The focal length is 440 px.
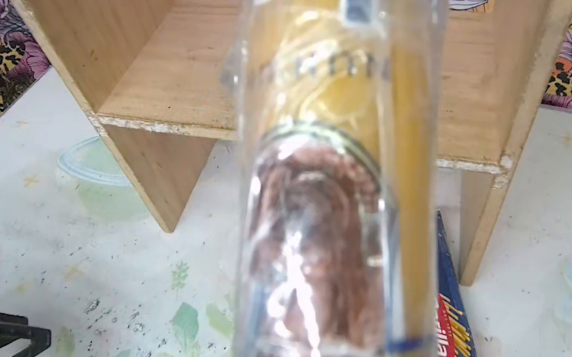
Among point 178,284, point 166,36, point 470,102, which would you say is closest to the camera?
point 470,102

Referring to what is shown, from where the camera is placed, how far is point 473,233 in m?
0.431

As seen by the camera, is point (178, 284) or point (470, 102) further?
point (178, 284)

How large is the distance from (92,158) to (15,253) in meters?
0.156

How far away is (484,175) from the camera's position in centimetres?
39.0

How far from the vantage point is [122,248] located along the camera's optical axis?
0.613 metres

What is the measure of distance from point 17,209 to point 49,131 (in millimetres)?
141

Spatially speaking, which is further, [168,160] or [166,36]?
[168,160]

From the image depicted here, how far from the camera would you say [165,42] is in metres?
0.495

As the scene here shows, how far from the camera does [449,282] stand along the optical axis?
47.7 centimetres

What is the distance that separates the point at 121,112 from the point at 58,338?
28.1 centimetres

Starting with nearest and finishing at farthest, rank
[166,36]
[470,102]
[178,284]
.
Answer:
[470,102]
[166,36]
[178,284]

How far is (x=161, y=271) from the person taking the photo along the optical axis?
0.583 meters

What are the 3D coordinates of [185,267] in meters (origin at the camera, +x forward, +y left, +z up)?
(0.581, 0.123, -0.103)

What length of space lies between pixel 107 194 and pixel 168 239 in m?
0.131

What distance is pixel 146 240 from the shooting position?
24.17 inches

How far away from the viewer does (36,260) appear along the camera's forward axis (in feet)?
2.050

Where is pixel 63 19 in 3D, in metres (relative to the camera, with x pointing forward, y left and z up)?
(0.387, 0.187, 0.128)

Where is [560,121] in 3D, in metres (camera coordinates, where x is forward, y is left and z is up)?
(0.609, -0.411, 0.079)

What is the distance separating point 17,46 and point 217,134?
0.667 meters

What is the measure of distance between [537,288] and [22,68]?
94.8 centimetres

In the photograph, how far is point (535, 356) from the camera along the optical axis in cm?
45.2

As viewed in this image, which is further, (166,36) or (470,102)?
(166,36)
